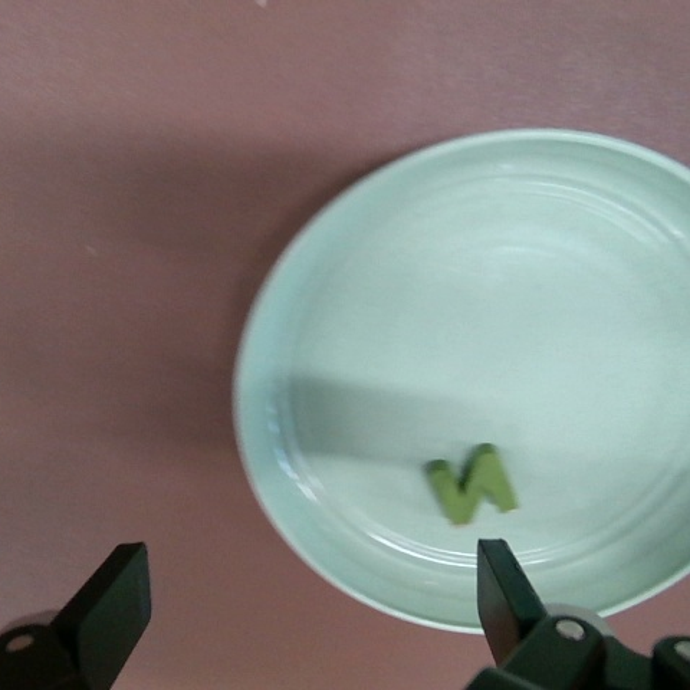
Along the line the hand is pointing, how far ahead of the fingertips does the plate at x=562, y=272 lie?
[a] 90mm [b] 46mm
b
Compute the x-y correction (end-effector frame, no approach) needed to point the gripper at the plate at x=562, y=272.
[a] right: 88mm / down: 82mm [b] right: 88mm / up: 82mm [c] left: 88mm / down: 82mm [d] left: 88mm / up: 82mm
b
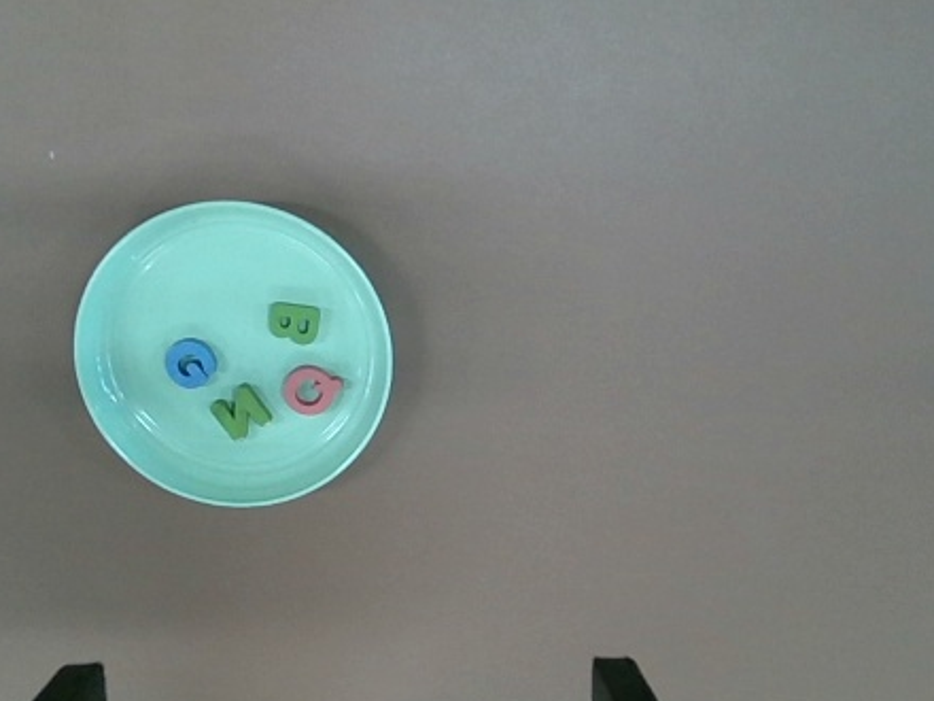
Along the line the hand is pointing, how far ahead of the fingertips does the green plate at x=126, y=447 lie?
[a] 566mm [b] 874mm [c] 367mm
c
